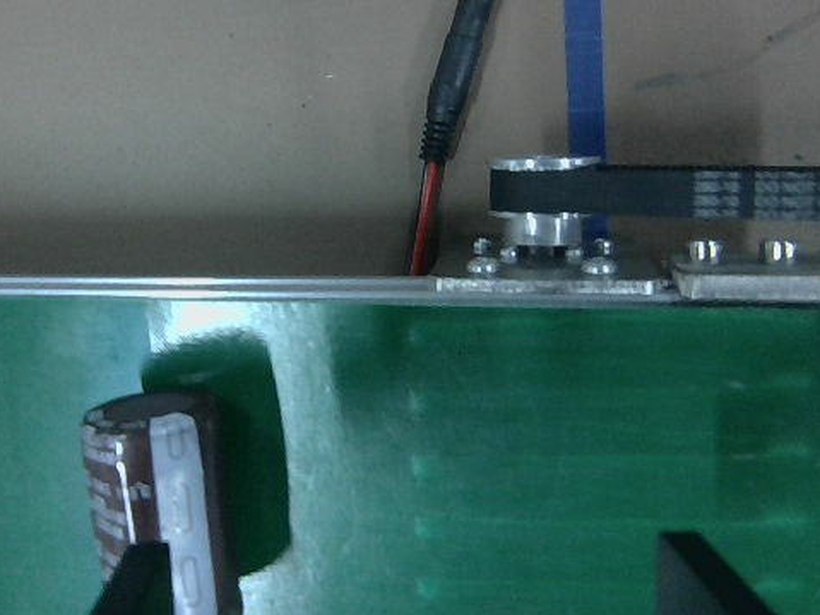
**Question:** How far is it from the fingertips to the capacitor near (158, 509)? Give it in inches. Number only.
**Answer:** 2.4

